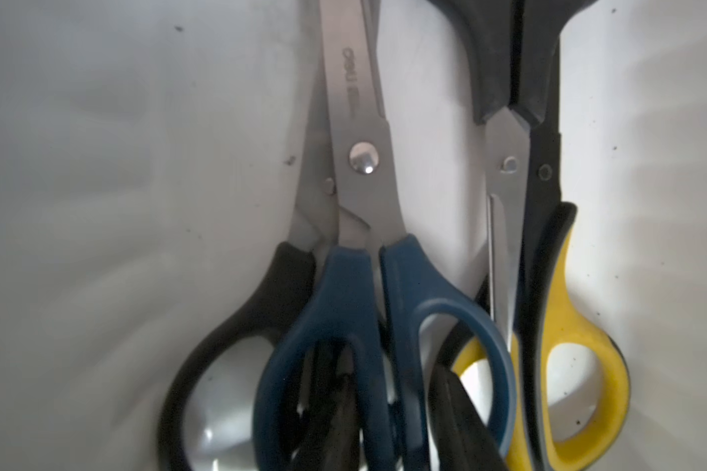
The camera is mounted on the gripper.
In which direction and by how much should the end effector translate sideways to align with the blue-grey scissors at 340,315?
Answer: It's 0.6 inches to the left.
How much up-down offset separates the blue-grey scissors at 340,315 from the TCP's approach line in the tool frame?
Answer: Looks like 1.1 inches up.
